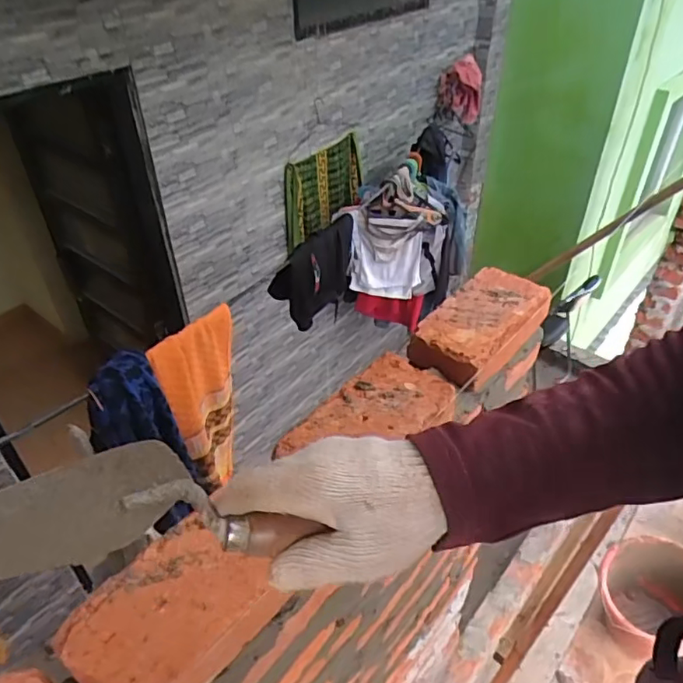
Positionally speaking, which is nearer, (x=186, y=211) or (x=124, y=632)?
(x=124, y=632)

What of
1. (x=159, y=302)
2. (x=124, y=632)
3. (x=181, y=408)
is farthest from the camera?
(x=159, y=302)

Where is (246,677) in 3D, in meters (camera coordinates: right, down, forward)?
(-0.082, 0.288, 0.484)

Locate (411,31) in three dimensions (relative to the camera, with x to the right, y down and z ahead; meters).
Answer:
(0.309, -1.375, 2.497)

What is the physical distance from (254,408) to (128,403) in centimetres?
187.7

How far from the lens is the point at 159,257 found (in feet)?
6.76

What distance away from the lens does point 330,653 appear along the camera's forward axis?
622 millimetres

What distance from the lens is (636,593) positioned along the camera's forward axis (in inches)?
50.74

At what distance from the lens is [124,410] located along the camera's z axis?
0.95m

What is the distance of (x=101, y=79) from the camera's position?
1578 millimetres

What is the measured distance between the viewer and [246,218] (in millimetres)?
2226

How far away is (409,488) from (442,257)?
89.12 inches

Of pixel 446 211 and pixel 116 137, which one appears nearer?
pixel 116 137

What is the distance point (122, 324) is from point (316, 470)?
2.36m

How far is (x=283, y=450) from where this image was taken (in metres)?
0.56

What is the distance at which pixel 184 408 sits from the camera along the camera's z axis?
1099 millimetres

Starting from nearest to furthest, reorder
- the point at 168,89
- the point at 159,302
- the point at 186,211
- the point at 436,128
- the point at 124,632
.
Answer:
the point at 124,632
the point at 168,89
the point at 186,211
the point at 159,302
the point at 436,128

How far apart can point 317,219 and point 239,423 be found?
3.501 feet

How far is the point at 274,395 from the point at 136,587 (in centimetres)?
246.7

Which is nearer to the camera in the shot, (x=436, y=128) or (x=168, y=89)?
(x=168, y=89)

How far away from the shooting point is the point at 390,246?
7.454 ft

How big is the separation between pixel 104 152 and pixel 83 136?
88mm

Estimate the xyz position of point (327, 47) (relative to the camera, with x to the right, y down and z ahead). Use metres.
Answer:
(-0.055, -1.112, 2.133)
